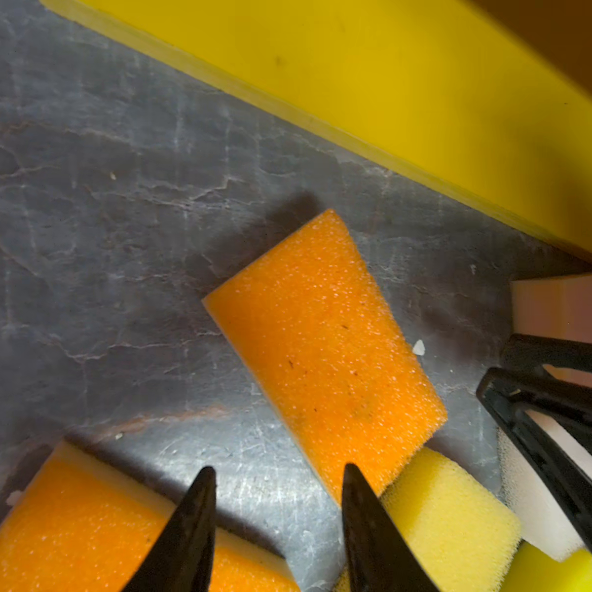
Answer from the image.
the orange sponge seen at (x=303, y=317) real width:
6.7 cm
length of the orange sponge seen at (x=303, y=317):
11.3 cm
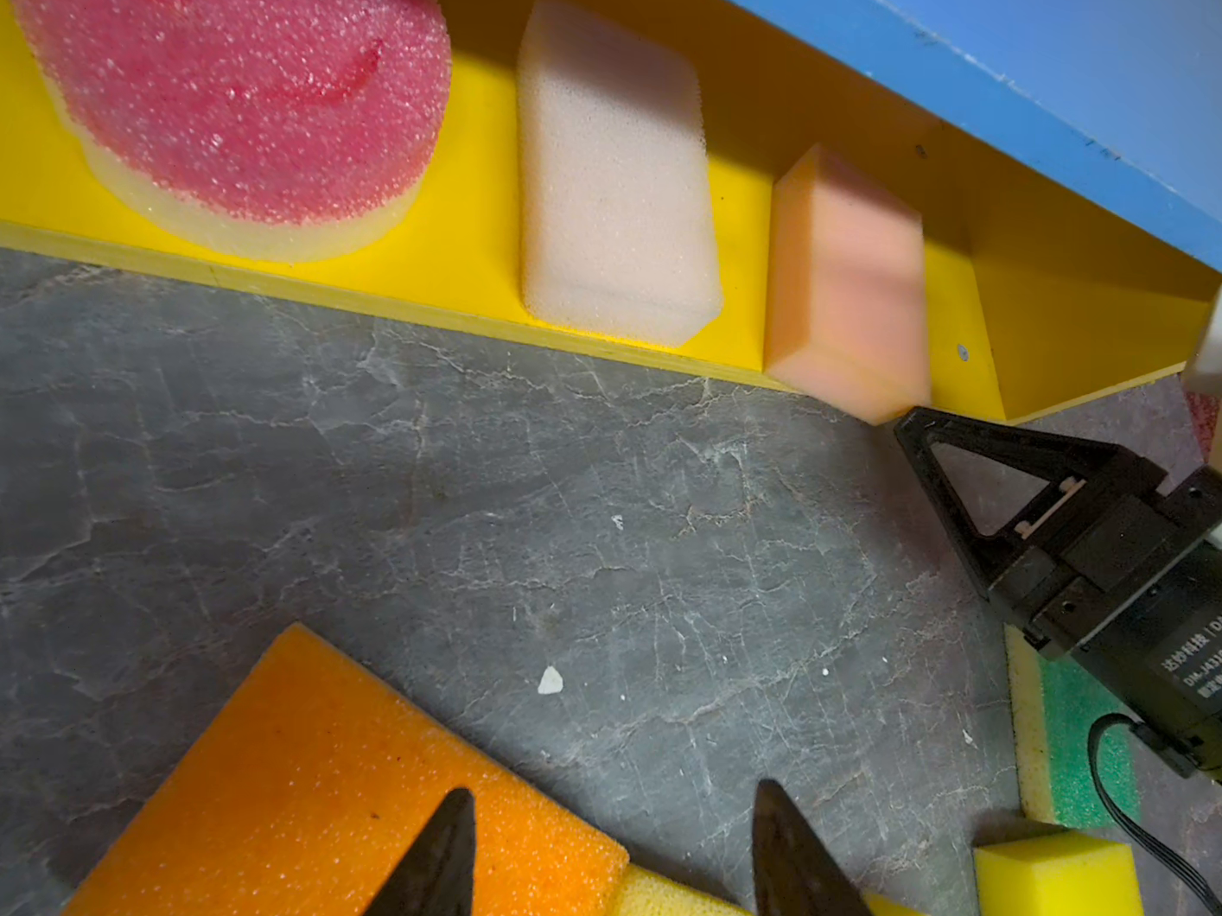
length of the white sponge seen at (x=617, y=193):
11.4 cm
